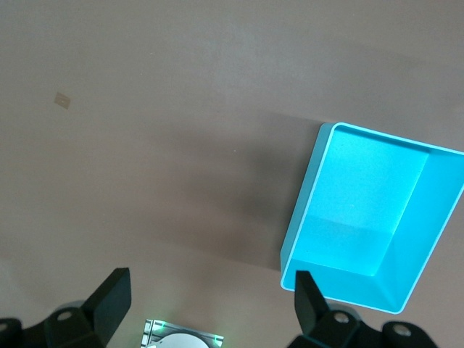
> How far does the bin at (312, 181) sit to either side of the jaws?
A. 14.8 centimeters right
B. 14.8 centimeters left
A.
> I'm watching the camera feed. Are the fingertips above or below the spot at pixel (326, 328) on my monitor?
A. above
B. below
A.
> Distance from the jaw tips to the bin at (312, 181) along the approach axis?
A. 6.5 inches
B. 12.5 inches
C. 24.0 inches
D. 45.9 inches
B.
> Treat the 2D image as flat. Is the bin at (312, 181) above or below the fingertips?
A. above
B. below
A.
